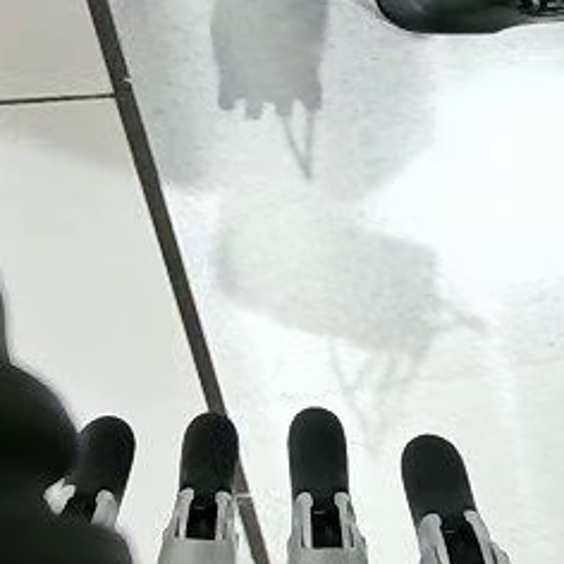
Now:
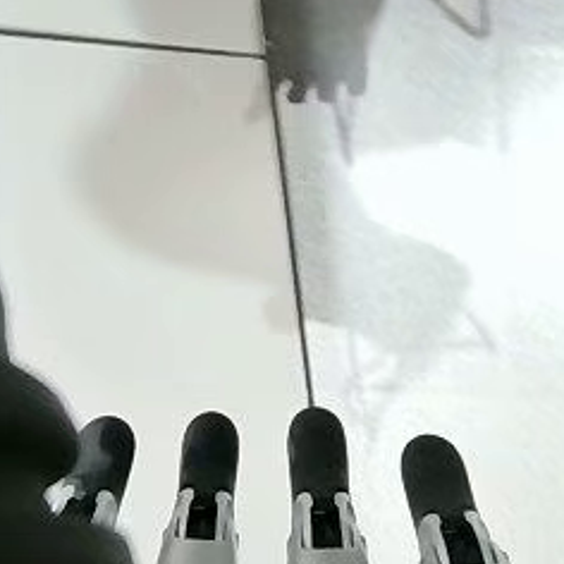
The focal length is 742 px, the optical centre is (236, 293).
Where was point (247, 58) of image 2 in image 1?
[99, 99]
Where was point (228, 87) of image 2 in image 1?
[77, 127]
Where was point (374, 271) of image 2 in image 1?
[265, 283]
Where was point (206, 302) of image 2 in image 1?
[72, 345]
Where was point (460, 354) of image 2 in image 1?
[358, 351]
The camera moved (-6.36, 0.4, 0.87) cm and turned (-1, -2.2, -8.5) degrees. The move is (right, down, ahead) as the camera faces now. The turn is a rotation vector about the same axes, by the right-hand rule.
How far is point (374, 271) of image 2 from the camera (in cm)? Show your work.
Match in image 1: (265, 283)
Lens distortion: small
With the camera's turn undone = (265, 283) rotated by (1, 2.2, 8.5) degrees = (296, 277)
Disparity in x = 296 - 374 = -78 px
Pixels from centre = 296 - 236 = 60 px
Depth = (focal length * move right - pixels from centre * move ahead) / disparity = (742 * (-6.36) - 60 * 0.87) / (-78) = (-4719.12 - 52.2) / (-78) = -4771.32 / (-78) = 61.2 cm
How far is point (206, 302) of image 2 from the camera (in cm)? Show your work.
Match in image 1: (72, 345)
Lens distortion: small
With the camera's turn undone = (72, 345) rotated by (1, 2.2, 8.5) degrees = (97, 309)
Disparity in x = 97 - 206 = -109 px
Pixels from centre = 97 - 236 = -139 px
Depth = (focal length * move right - pixels from centre * move ahead) / disparity = (742 * (-6.36) - (-139) * 0.87) / (-109) = (-4719.12 - (-120.93)) / (-109) = -4598.19 / (-109) = 42.2 cm
